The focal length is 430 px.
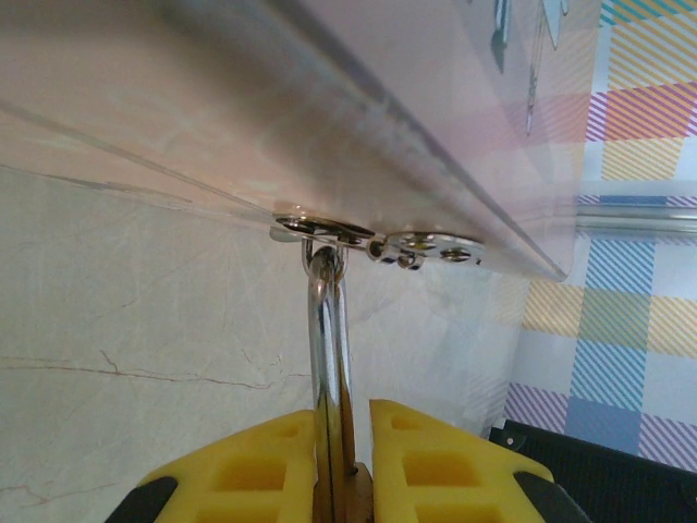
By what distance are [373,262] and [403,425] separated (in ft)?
0.436

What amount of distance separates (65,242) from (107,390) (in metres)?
0.037

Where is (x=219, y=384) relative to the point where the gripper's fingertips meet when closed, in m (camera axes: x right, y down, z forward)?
(-0.039, 0.002, 0.039)

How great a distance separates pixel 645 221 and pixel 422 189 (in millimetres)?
760

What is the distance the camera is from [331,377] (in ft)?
0.252

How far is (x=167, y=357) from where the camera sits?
0.377 feet

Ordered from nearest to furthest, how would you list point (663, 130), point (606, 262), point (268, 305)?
point (268, 305), point (663, 130), point (606, 262)

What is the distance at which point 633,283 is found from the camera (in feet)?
2.150

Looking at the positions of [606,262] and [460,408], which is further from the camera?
[606,262]

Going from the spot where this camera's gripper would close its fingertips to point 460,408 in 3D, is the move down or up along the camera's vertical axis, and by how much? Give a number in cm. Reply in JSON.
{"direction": "down", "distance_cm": 9.5}

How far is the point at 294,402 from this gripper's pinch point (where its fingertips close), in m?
0.079

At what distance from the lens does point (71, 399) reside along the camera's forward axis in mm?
94

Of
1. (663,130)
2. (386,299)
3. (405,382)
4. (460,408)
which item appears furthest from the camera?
(663,130)

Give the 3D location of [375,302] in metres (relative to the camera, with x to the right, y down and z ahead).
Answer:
(0.017, 0.020, 0.216)

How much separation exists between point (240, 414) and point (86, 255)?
2.90 inches

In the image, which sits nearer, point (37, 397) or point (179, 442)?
point (37, 397)

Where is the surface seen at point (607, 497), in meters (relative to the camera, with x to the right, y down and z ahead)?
(0.249, 0.220, 0.397)

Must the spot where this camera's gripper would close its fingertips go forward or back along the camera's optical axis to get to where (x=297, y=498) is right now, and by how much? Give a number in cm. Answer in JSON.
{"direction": "back", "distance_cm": 3.6}

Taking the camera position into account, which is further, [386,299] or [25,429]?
[386,299]

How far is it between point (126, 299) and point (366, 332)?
128 mm

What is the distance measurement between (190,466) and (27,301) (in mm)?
51

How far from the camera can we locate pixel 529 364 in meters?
0.661

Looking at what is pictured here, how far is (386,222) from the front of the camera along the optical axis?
0.079 m

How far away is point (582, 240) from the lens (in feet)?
2.367

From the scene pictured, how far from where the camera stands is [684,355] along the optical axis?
58.4 cm

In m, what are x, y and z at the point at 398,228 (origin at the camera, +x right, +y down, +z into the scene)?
(0.011, -0.007, 0.082)

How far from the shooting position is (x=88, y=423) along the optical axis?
0.323 feet
